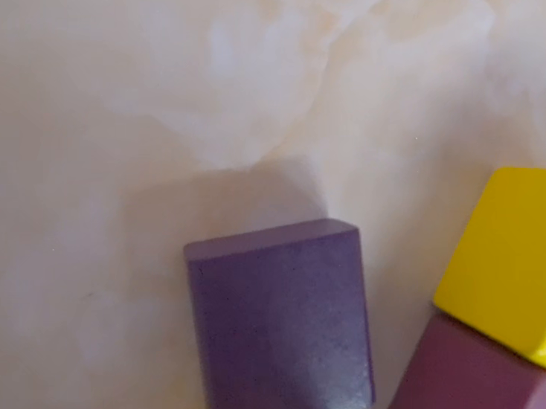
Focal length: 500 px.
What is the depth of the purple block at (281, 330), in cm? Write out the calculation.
Real size ≈ 2.9 cm
Edge pixels: (198, 343), (366, 318)
Apparent size = √((366 − 198)² + (343 − 318)²) = 170 px
Depth = focal length × real size / apparent size = 500 × 2.9 / 170 = 8.5 cm
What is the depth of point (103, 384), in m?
0.095
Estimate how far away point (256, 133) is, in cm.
9.4
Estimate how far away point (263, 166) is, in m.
0.095
